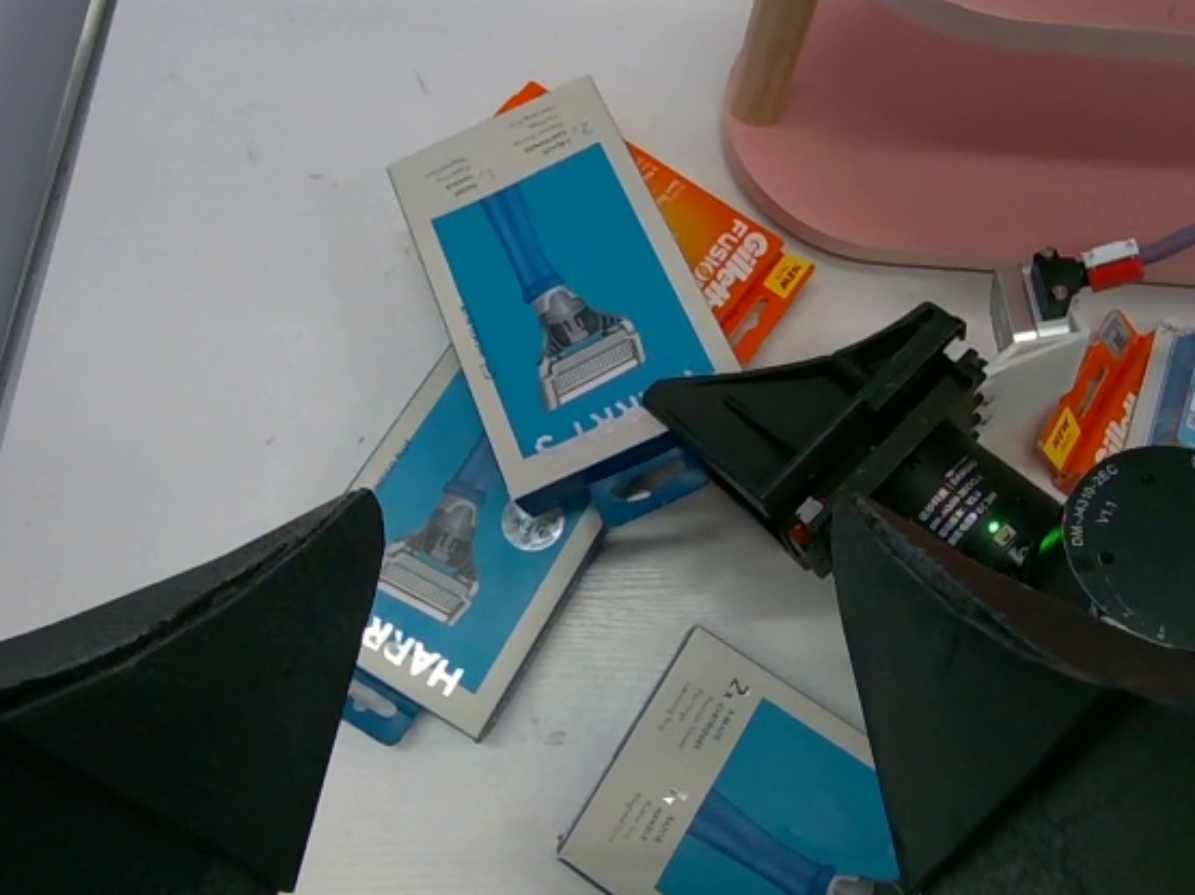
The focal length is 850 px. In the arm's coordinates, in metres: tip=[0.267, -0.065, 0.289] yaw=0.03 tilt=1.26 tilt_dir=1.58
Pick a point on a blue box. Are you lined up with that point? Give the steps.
Blue box: at (477, 574)
Going straight down, the gripper lands at: (597, 656)
Error right in the image ~ -0.055 m
Error up in the image ~ 0.032 m
Image right, in the arm's axes = (cos(yaw), sin(yaw)) = (cos(0.03), sin(0.03)) = (1.000, 0.030)
Image up, in the arm's axes = (-sin(yaw), cos(yaw)) = (-0.030, 1.000)
Move = error right * image right + error up * image up = -0.055 * (1.000, 0.030) + 0.032 * (-0.030, 1.000) = (-0.056, 0.030) m
New position = tip + move = (0.267, -0.065) + (-0.056, 0.030) = (0.211, -0.035) m
Distance to move = sqrt((-0.056)**2 + 0.030**2) = 0.064 m
Lined up (within 0.02 m)? 0.064 >= 0.02, so no
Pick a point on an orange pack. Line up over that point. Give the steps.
Orange pack: at (751, 281)
Going straight down, the gripper lands at: (597, 656)
Error right in the image ~ 0.076 m
Error up in the image ~ 0.192 m
Image right, in the arm's axes = (cos(yaw), sin(yaw)) = (cos(0.03), sin(0.03)) = (1.000, 0.030)
Image up, in the arm's axes = (-sin(yaw), cos(yaw)) = (-0.030, 1.000)
Move = error right * image right + error up * image up = 0.076 * (1.000, 0.030) + 0.192 * (-0.030, 1.000) = (0.070, 0.194) m
New position = tip + move = (0.267, -0.065) + (0.070, 0.194) = (0.337, 0.129) m
Distance to move = sqrt(0.070**2 + 0.194**2) = 0.206 m
Lined up to begin with (within 0.02 m)? 0.206 >= 0.02, so no
